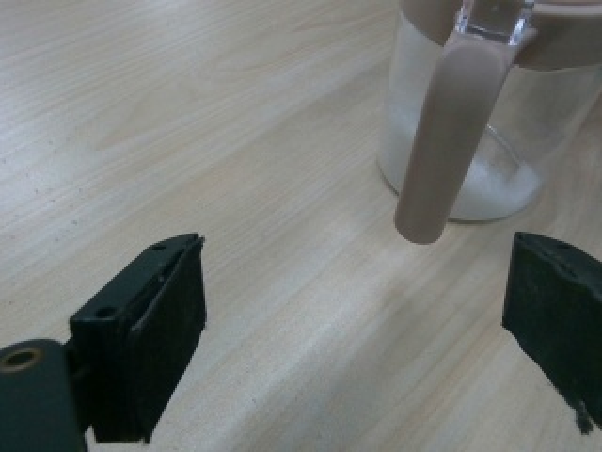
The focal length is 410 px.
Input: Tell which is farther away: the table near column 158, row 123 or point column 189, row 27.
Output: Point column 189, row 27
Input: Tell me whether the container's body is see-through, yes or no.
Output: Yes, its body is see-through.
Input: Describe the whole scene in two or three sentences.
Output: A transparent container with a beige-pink handle and matching top sits on a pale wood-grain surface, partly cut off at the upper right. Two dark gripper fingers reach in from the lower left and the right side. The rest of the surface is mostly bare.
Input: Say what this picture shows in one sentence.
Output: A clear pitcher with a beige-pink handle stands on a light wood-grain surface, with dark gripper fingers at the lower edges of the view.
